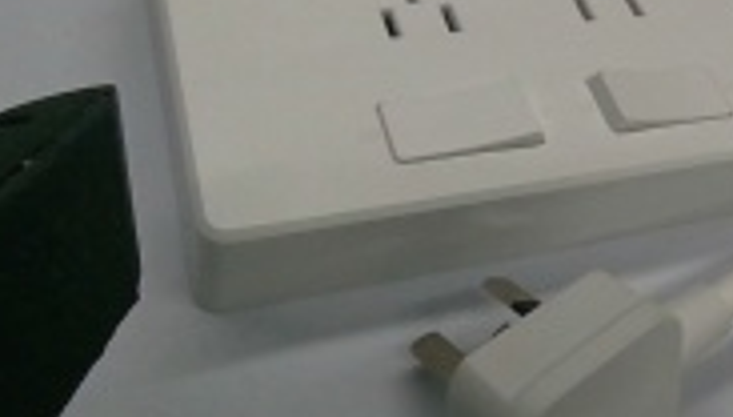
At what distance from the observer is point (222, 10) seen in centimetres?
16.7

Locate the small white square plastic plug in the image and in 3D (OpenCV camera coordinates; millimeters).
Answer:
[566,414], at (28, 29, 123)

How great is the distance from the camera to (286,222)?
14.4 cm

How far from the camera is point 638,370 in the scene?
0.428ft

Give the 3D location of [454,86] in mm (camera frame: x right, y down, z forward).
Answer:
(17, -23, 164)

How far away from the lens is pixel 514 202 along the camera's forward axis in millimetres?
156

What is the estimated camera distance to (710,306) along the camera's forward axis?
0.146m

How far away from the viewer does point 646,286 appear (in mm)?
176

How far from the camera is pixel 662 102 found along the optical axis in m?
0.168

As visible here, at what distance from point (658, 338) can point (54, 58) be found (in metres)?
0.132

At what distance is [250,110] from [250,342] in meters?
0.040

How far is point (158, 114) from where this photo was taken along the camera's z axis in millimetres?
182

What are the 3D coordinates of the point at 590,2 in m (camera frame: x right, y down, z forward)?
(0.049, -0.045, 0.183)

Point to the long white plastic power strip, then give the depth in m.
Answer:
(558, 54), 0.173 m

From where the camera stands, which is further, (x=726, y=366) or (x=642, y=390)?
(x=726, y=366)

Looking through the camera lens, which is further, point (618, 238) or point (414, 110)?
point (618, 238)

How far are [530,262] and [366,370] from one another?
40 millimetres
